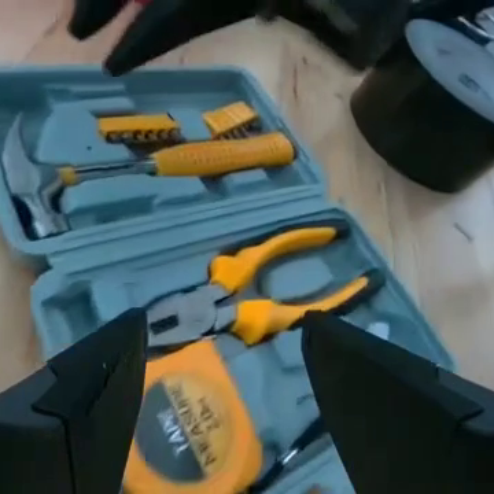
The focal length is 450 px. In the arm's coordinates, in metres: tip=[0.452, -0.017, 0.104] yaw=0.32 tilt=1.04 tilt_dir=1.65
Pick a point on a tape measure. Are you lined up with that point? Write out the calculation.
Tape measure: pixel (196, 448)
Spot straight below the gripper: (143, 418)
Gap right in the image ≈ 0.022 m
Gap up in the image ≈ -0.009 m
Image right, in the arm's axes = (cos(yaw), sin(yaw)) = (cos(0.32), sin(0.32)) = (0.949, 0.315)
Image up, in the arm's axes = (-sin(yaw), cos(yaw)) = (-0.315, 0.949)
Move = gap right × image right + gap up × image up = 0.022 × (0.949, 0.315) + (-0.009) × (-0.315, 0.949) = (0.024, -0.002) m
Goal = tip + move = (0.452, -0.017) + (0.024, -0.002) = (0.476, -0.019) m
Distance to move = √(0.024² + (-0.002)²) = 0.024 m
Lined up (within 0.02 m)? 0.024 ≥ 0.02, so no
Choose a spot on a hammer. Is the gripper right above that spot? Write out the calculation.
Hammer: pixel (209, 158)
Spot straight below the gripper: (143, 418)
Gap right in the image ≈ 0.029 m
Gap up in the image ≈ 0.155 m
Image right, in the arm's axes = (cos(yaw), sin(yaw)) = (cos(0.32), sin(0.32)) = (0.949, 0.315)
Image up, in the arm's axes = (-sin(yaw), cos(yaw)) = (-0.315, 0.949)
Move = gap right × image right + gap up × image up = 0.029 × (0.949, 0.315) + 0.155 × (-0.315, 0.949) = (-0.021, 0.156) m
Goal = tip + move = (0.452, -0.017) + (-0.021, 0.156) = (0.431, 0.139) m
Distance to move = √((-0.021)² + 0.156²) = 0.157 m
Lined up (within 0.02 m)? 0.157 ≥ 0.02, so no
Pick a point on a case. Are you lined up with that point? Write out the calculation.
Case: pixel (154, 224)
Spot straight below the gripper: (143, 418)
Gap right in the image ≈ -0.001 m
Gap up in the image ≈ 0.096 m
Image right, in the arm's axes = (cos(yaw), sin(yaw)) = (cos(0.32), sin(0.32)) = (0.949, 0.315)
Image up, in the arm's axes = (-sin(yaw), cos(yaw)) = (-0.315, 0.949)
Move = gap right × image right + gap up × image up = -0.001 × (0.949, 0.315) + 0.096 × (-0.315, 0.949) = (-0.031, 0.091) m
Goal = tip + move = (0.452, -0.017) + (-0.031, 0.091) = (0.421, 0.074) m
Distance to move = √((-0.031)² + 0.091²) = 0.096 m
Lined up (within 0.02 m)? 0.096 ≥ 0.02, so no
